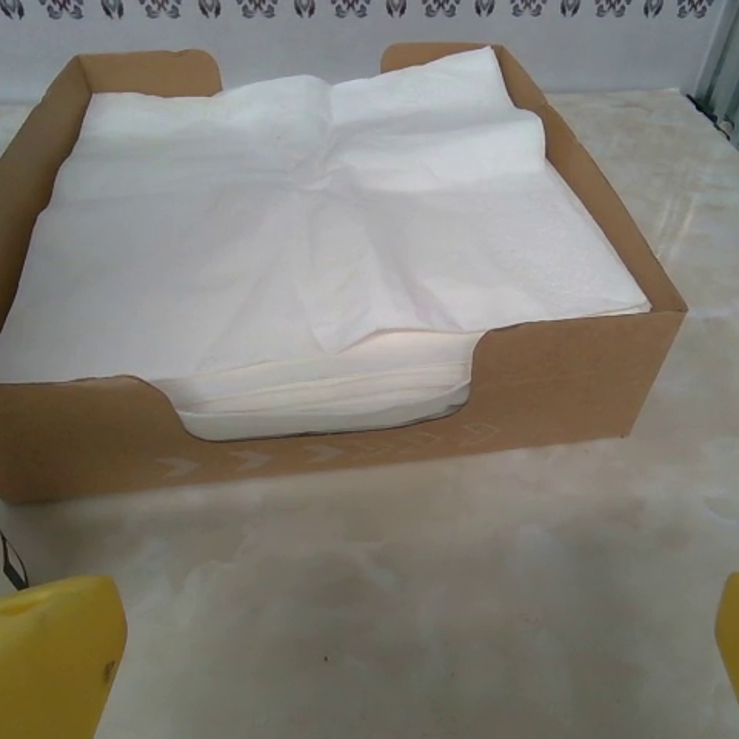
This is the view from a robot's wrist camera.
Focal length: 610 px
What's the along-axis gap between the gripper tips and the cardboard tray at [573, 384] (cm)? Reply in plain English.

Roughly 9.5 cm.

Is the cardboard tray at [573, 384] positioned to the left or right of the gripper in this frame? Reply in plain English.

The answer is right.

